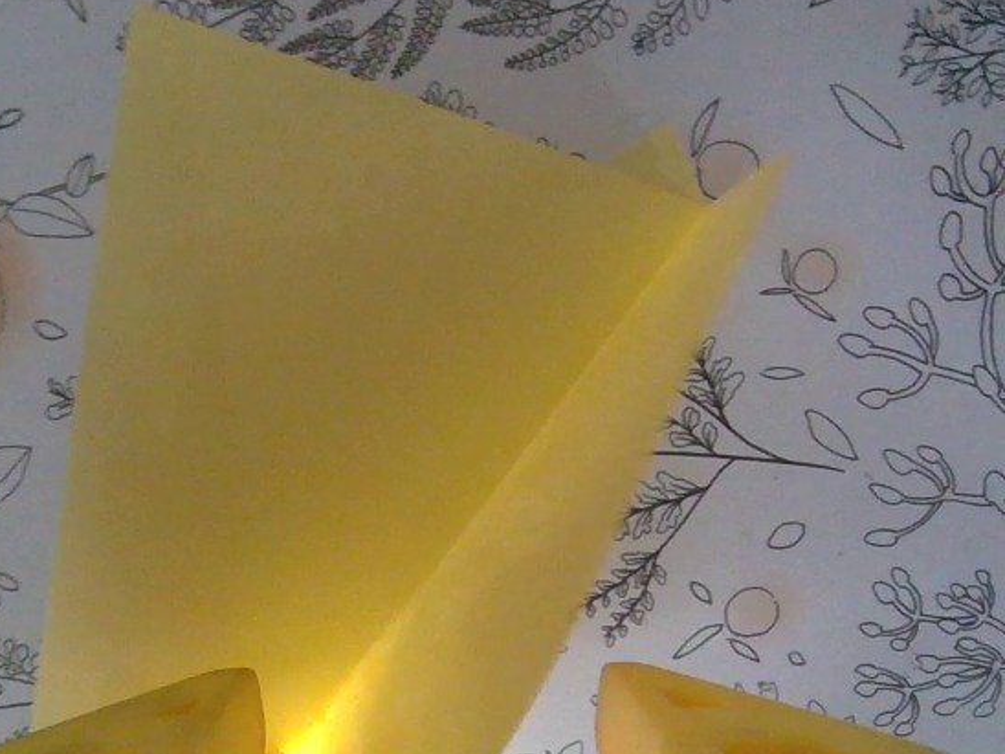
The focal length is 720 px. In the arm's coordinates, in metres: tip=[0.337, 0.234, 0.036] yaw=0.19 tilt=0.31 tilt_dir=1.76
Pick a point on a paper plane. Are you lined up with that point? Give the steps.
Paper plane: at (382, 413)
Going straight down, the gripper lands at: (430, 639)
Offset right in the picture ~ -0.007 m
Offset up in the picture ~ 0.037 m
Picture right, in the arm's axes = (cos(yaw), sin(yaw)) = (cos(0.19), sin(0.19)) = (0.982, 0.189)
Picture up, in the arm's axes = (-sin(yaw), cos(yaw)) = (-0.189, 0.982)
Move = offset right * picture right + offset up * picture up = -0.007 * (0.982, 0.189) + 0.037 * (-0.189, 0.982) = (-0.014, 0.035) m
Target = tip + move = (0.337, 0.234) + (-0.014, 0.035) = (0.323, 0.269) m
Length of the move = sqrt((-0.014)**2 + 0.035**2) = 0.038 m
Lined up (within 0.02 m)? 0.038 >= 0.02, so no
